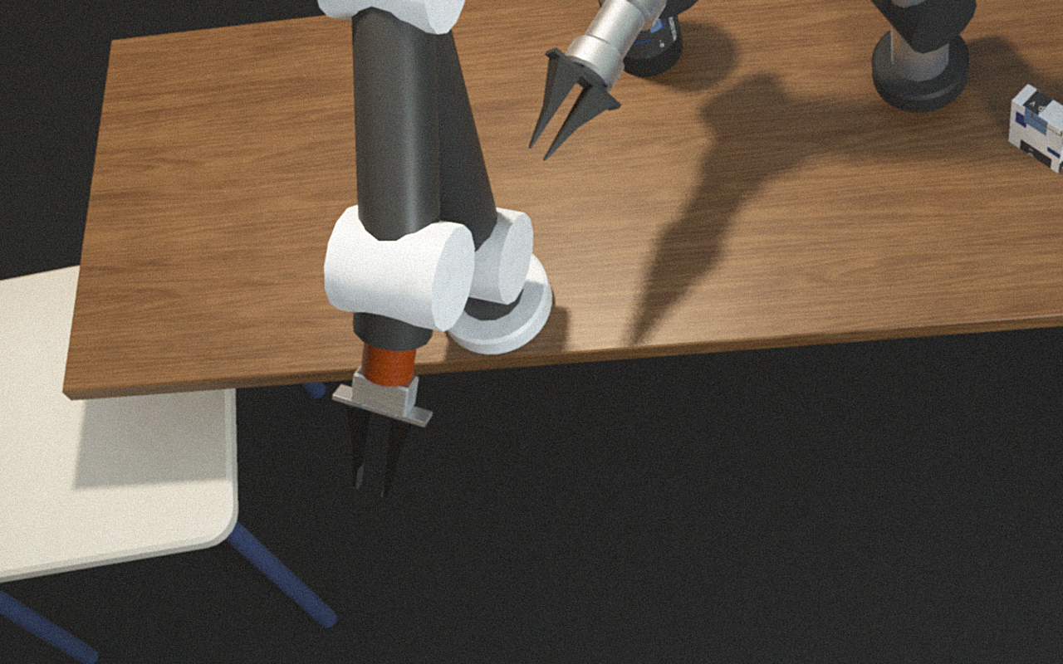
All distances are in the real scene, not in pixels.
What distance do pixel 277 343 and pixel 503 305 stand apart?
0.30 m

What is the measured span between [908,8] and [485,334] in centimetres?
59.4

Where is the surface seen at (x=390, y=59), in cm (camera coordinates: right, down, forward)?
(-12.8, -24.8, 156.8)

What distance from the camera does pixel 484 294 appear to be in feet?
6.20

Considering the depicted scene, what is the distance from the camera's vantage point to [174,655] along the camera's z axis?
2.61m

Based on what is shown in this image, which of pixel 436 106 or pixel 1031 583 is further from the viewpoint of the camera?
pixel 1031 583

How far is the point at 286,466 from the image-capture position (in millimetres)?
2712

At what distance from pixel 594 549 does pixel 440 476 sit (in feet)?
0.89

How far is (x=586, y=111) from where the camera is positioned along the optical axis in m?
1.81

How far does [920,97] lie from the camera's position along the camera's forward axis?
2.01m

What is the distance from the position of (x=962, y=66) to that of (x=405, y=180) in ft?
2.50

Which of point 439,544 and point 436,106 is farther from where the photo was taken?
point 439,544

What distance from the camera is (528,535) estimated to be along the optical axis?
2.58 metres

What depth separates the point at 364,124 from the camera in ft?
5.23

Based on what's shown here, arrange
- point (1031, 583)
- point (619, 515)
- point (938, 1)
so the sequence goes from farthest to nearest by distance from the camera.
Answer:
1. point (619, 515)
2. point (1031, 583)
3. point (938, 1)

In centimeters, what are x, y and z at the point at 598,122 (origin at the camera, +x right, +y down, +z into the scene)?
(8.2, -25.8, 212.2)

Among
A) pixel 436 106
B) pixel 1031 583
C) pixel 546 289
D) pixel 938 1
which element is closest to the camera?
pixel 436 106

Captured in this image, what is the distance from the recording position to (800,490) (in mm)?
2523

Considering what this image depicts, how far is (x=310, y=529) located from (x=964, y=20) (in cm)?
128.4

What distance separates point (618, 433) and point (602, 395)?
0.228 ft

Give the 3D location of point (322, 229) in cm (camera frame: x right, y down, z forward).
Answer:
(-25.9, -12.7, 213.7)

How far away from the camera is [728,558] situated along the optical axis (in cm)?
250.2
